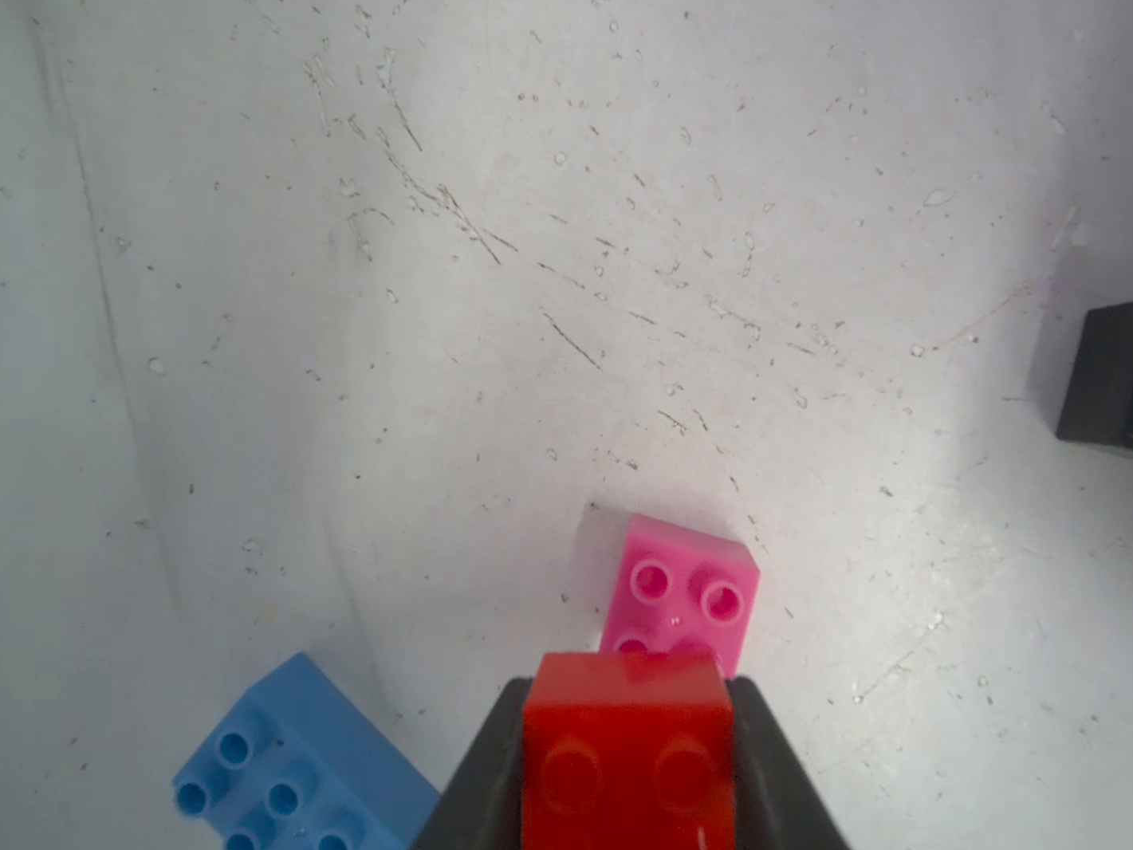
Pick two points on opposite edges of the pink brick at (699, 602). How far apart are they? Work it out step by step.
True span ≈ 3.1 cm
Endpoints: (616, 582), (751, 615)
Span in pixels = √((751 - 616)² + (615 - 582)²) = 139 px
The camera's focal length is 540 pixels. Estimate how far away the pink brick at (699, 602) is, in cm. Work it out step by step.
Depth = focal length × true span / span in pixels = 540 × 3.1 / 139 = 12.0 cm
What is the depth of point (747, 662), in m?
0.141
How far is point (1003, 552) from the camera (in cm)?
13.7
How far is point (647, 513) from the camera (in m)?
0.142
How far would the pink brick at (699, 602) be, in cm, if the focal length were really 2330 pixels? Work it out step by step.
Depth = focal length × true span / span in pixels = 2330 × 3.1 / 139 = 52.0 cm
